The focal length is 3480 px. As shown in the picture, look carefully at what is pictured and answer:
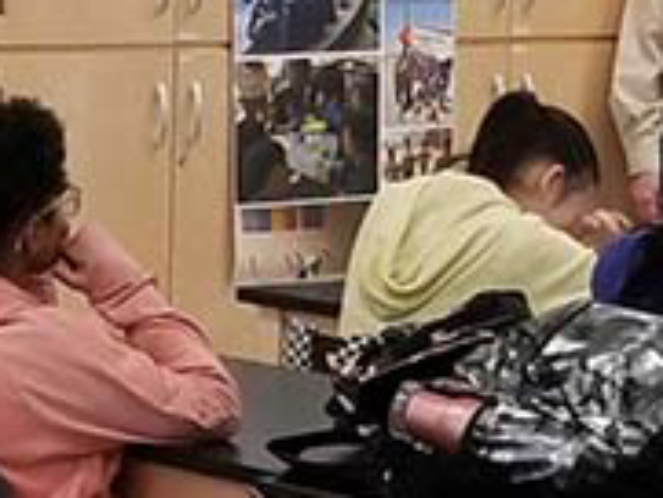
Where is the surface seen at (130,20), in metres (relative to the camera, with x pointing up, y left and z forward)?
(0.44, 0.38, 6.69)

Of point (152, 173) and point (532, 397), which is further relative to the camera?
point (152, 173)

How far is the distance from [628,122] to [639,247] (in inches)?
122

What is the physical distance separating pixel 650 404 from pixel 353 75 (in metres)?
3.68

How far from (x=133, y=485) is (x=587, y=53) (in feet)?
11.3

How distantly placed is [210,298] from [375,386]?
3.42 metres

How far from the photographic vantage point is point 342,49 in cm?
700

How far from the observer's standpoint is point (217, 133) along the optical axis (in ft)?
22.5

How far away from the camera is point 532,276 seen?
4711mm

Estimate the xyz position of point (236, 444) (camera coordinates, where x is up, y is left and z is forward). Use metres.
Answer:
(-0.22, 0.11, 3.94)

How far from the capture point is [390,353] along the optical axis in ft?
11.6

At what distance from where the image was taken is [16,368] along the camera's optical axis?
3.99 m

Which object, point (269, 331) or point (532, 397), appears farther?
point (269, 331)

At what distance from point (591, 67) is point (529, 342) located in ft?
12.7

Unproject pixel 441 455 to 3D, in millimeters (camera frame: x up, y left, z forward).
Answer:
(-203, -108, 3431)

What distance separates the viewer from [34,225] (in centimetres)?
413

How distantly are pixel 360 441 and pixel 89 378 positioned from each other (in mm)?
425

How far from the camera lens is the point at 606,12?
288 inches

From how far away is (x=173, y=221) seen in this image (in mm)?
6812

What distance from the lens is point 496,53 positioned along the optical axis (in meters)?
7.19
